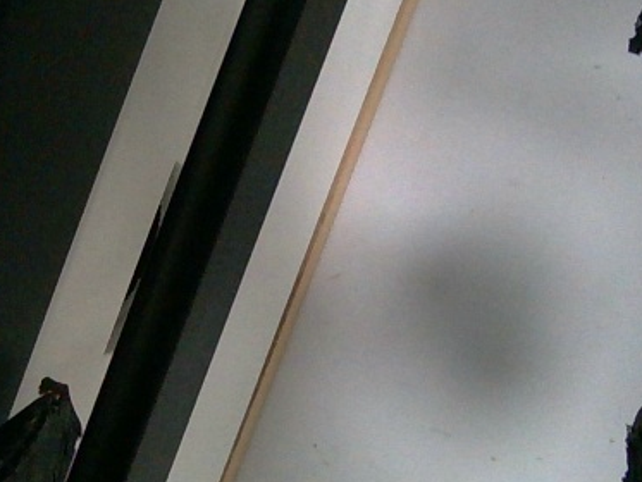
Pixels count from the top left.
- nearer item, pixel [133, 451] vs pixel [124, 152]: pixel [133, 451]
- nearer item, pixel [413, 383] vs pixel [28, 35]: pixel [28, 35]
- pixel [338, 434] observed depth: 23.4 cm
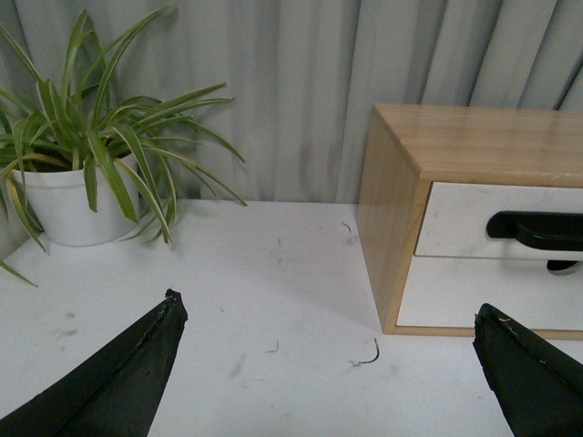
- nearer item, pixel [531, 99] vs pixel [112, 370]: pixel [112, 370]
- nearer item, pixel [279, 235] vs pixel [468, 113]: pixel [468, 113]
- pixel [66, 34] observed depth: 54.3 cm
